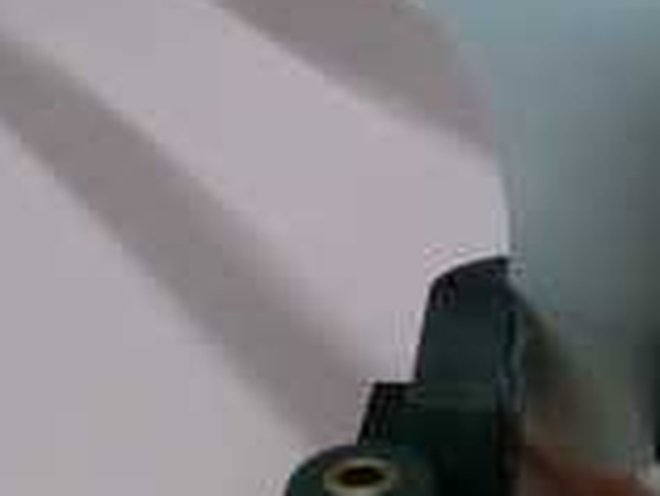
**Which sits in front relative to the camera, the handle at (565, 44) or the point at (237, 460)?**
Closer: the handle at (565, 44)

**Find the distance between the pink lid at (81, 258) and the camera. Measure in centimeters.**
Approximately 15.6cm.

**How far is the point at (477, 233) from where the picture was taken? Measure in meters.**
Its depth is about 0.136m.

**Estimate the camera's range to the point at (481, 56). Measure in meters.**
It's 0.078m away.

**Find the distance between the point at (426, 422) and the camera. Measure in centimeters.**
About 7.0cm.

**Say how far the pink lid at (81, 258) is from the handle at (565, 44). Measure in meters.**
The distance is about 0.104m.

